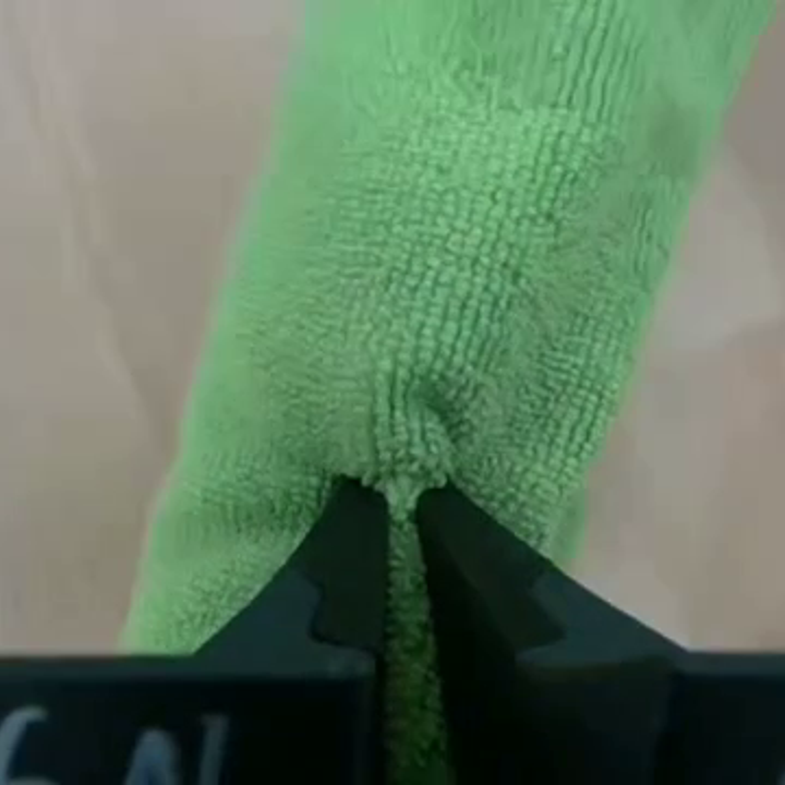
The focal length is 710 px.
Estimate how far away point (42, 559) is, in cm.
15.9
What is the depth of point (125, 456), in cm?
15.9
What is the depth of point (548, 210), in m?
0.113
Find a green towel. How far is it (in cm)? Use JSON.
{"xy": [498, 123], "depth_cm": 11.5}
